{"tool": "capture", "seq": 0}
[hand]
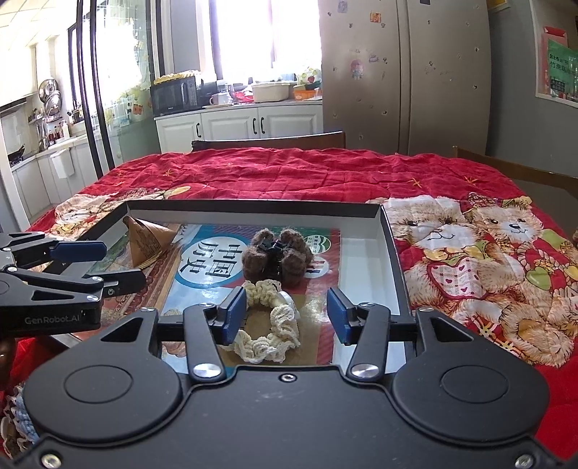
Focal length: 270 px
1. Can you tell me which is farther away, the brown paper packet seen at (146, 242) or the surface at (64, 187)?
The surface at (64, 187)
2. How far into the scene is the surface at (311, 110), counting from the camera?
About 1.603m
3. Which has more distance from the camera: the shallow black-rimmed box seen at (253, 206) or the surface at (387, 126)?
The surface at (387, 126)
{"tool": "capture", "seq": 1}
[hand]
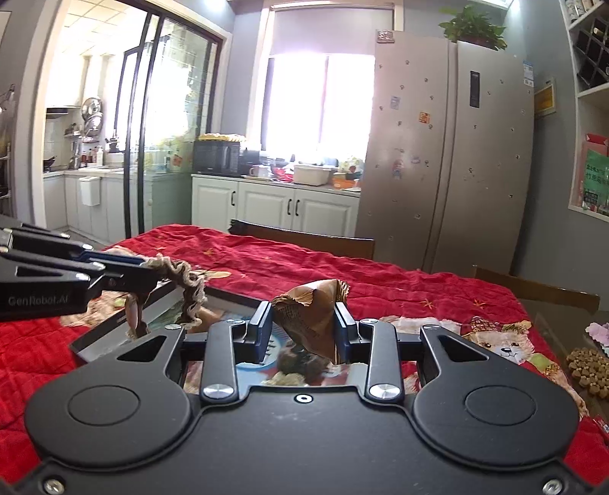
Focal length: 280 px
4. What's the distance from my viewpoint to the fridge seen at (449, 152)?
About 1.225m
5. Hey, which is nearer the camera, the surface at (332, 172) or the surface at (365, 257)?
The surface at (365, 257)
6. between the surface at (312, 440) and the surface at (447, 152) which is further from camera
The surface at (447, 152)
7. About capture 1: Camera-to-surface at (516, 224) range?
About 1.181m
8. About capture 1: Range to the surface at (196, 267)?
About 0.541m
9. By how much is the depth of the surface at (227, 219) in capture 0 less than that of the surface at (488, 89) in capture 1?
0.771m
